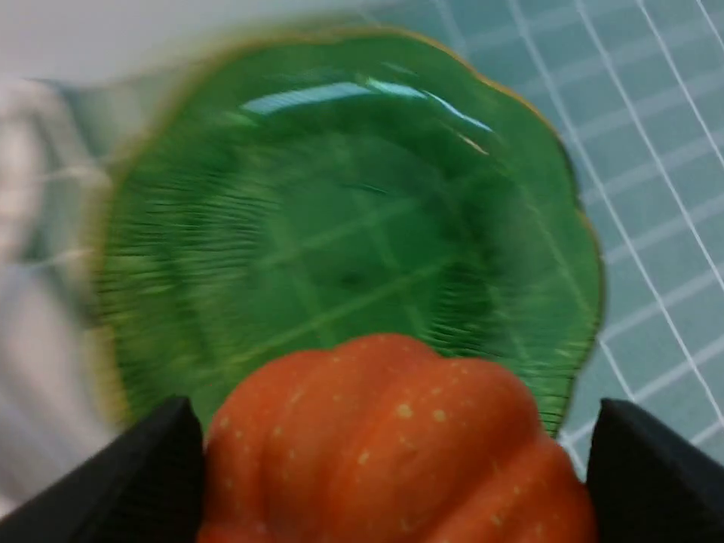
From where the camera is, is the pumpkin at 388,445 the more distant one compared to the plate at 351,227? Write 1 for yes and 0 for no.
0
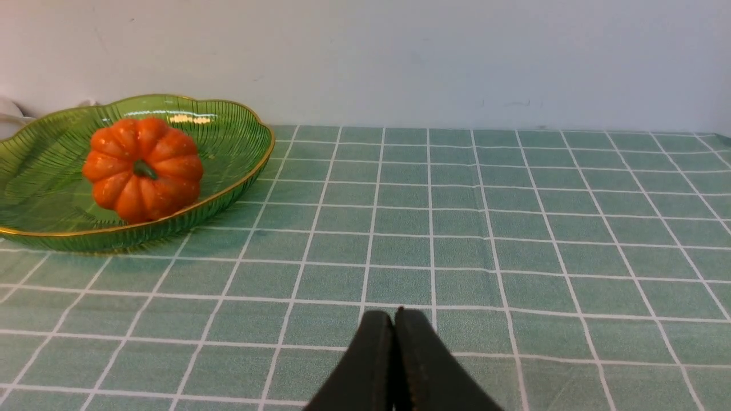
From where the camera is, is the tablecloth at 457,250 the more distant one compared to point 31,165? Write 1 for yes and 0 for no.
0
